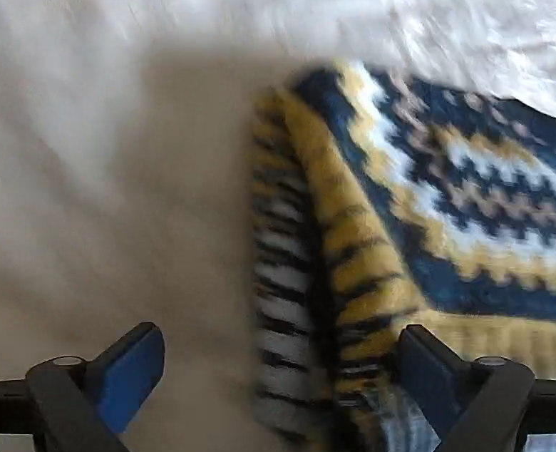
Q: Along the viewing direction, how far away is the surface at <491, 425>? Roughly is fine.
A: roughly 7 centimetres
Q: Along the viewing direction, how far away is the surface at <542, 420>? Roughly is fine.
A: roughly 8 centimetres
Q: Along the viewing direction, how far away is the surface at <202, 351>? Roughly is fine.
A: roughly 16 centimetres
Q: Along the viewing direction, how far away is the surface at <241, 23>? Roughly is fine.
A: roughly 25 centimetres
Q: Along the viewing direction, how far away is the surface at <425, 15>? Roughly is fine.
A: roughly 36 centimetres
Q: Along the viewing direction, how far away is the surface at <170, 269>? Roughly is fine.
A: roughly 17 centimetres
